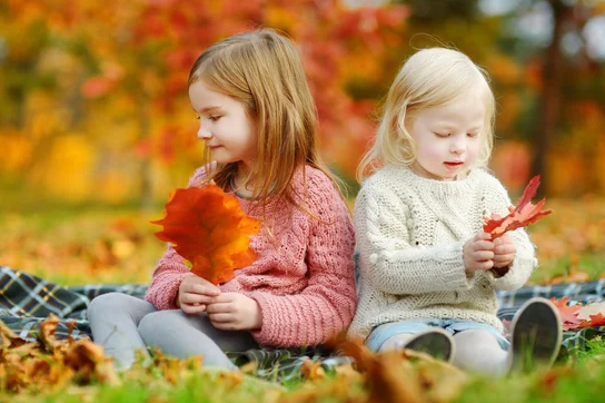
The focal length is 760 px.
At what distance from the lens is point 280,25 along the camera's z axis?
723 centimetres

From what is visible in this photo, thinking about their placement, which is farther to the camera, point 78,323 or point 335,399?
point 78,323

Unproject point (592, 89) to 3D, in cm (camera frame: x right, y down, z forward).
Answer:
(528, -204, 1372)

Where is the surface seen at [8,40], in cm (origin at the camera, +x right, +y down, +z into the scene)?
(-456, -249, 1177)

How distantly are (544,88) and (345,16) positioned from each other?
601 cm

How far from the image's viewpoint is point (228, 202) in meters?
2.15

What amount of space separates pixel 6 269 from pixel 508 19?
1197cm

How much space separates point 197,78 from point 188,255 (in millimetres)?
637

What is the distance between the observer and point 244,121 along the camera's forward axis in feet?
8.36

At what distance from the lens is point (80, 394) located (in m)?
1.74

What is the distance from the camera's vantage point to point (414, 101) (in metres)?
2.54

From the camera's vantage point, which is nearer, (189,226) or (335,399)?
(335,399)

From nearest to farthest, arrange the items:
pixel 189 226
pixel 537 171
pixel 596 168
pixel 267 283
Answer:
1. pixel 189 226
2. pixel 267 283
3. pixel 537 171
4. pixel 596 168

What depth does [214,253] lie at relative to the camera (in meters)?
2.24

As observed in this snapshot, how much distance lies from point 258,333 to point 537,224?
16.1 ft

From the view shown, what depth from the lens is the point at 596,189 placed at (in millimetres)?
16972

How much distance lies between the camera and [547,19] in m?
13.5

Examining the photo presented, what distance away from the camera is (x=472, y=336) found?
228cm

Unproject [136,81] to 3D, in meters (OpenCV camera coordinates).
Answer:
(-2.19, -1.58, 9.99)

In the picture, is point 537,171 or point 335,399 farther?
point 537,171

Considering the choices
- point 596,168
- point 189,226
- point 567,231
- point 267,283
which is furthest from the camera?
point 596,168

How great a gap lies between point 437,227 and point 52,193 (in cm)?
1402

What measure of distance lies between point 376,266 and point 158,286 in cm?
75
